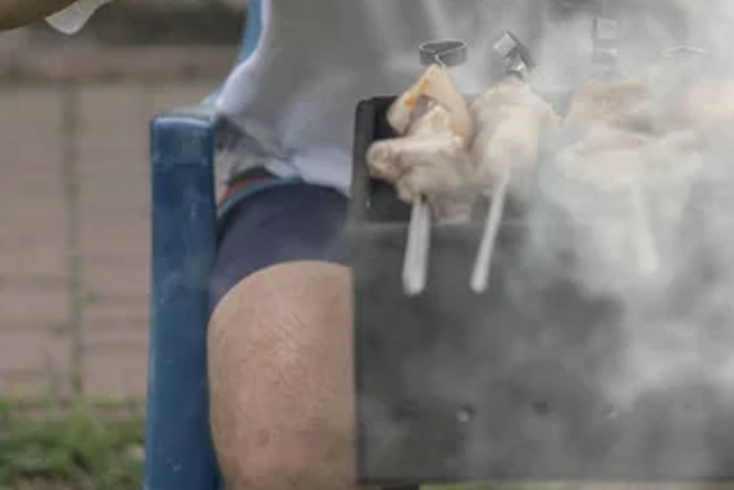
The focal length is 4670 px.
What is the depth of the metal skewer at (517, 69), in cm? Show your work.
Opposite edges: (511, 33), (484, 291)
Real size ≈ 13.5 cm
Size in pixels = √((511 − 484)² + (291 − 33)²) = 259 px
Depth = focal length × real size ÷ size in pixels = 4670 × 13.5 ÷ 259 = 243.4 cm
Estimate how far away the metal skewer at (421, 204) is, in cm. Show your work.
Opposite edges: (440, 43), (413, 296)
Real size ≈ 13.3 cm
Size in pixels = √((440 − 413)² + (296 − 43)²) = 254 px
Depth = focal length × real size ÷ size in pixels = 4670 × 13.3 ÷ 254 = 244.5 cm
